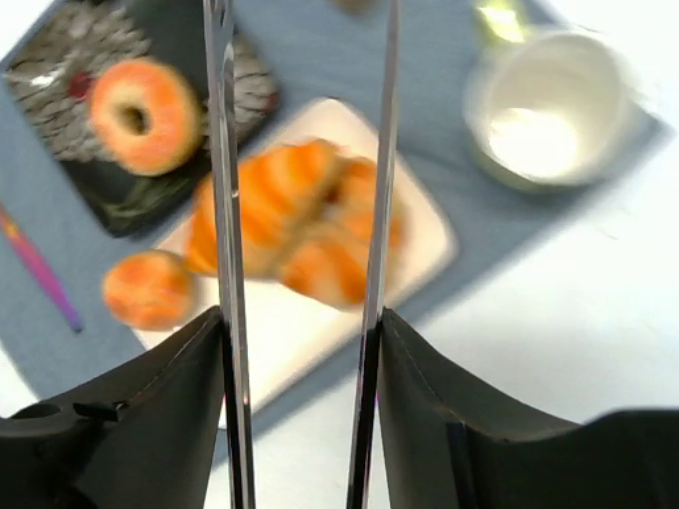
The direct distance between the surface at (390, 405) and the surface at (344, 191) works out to 0.271 metres.
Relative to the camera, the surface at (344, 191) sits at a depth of 0.374 metres.
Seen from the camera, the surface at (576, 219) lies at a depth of 0.382 metres.
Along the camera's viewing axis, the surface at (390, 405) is 0.115 metres out.
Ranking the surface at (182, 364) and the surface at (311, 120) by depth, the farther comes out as the surface at (311, 120).
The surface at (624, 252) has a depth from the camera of 0.377 metres.
